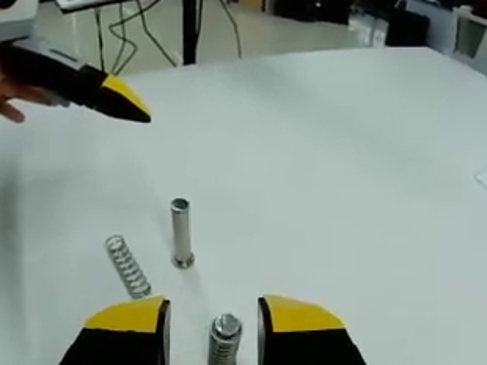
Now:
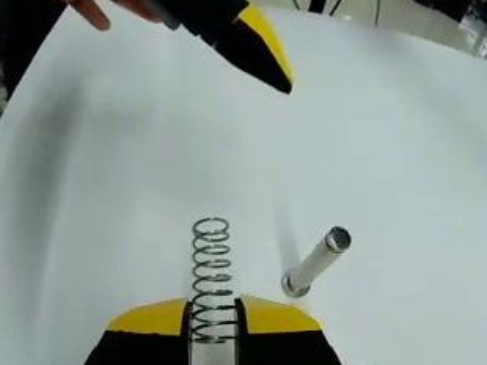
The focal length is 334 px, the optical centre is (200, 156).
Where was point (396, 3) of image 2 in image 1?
[280, 29]
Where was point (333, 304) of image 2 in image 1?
[218, 265]
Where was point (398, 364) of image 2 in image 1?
[293, 294]
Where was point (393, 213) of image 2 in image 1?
[258, 192]
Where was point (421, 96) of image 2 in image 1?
[280, 100]
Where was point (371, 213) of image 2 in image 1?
[238, 197]
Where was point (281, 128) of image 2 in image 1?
[155, 161]
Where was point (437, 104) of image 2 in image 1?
[296, 101]
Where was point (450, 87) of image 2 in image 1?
[310, 83]
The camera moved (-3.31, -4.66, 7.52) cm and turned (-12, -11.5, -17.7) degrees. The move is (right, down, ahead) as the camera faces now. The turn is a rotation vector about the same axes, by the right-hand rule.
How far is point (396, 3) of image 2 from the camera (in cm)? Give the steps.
Same point in image 1: (280, 29)
Lens distortion: too large to triangulate
Estimated depth: about 340.7 cm
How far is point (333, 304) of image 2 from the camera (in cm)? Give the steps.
Same point in image 1: (218, 265)
Lens distortion: too large to triangulate
Estimated depth: about 16.6 cm
